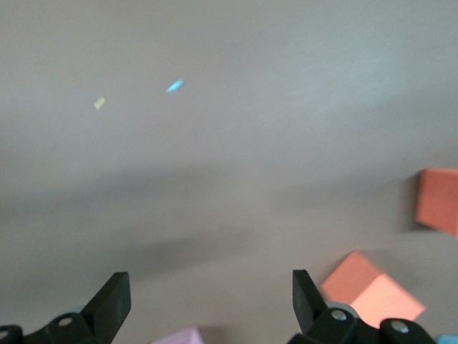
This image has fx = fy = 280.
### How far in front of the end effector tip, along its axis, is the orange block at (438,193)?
13.5 cm

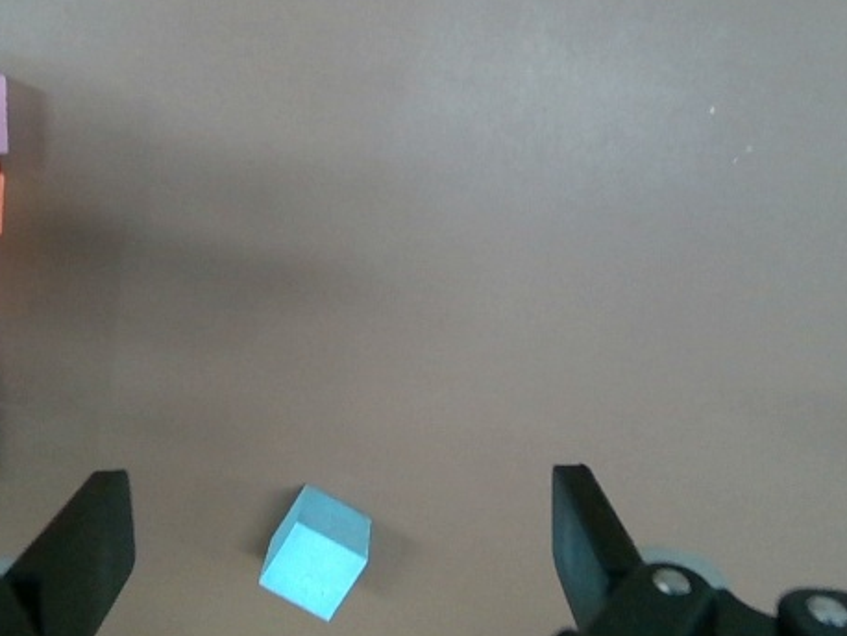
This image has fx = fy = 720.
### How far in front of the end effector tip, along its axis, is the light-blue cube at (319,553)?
34.0 cm

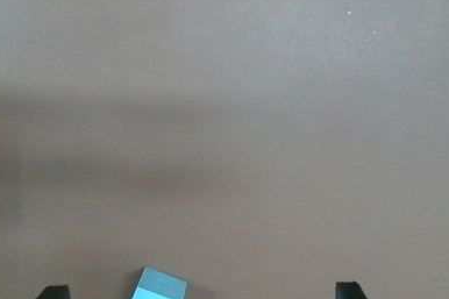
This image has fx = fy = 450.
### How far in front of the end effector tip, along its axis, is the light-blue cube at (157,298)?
37.9 cm

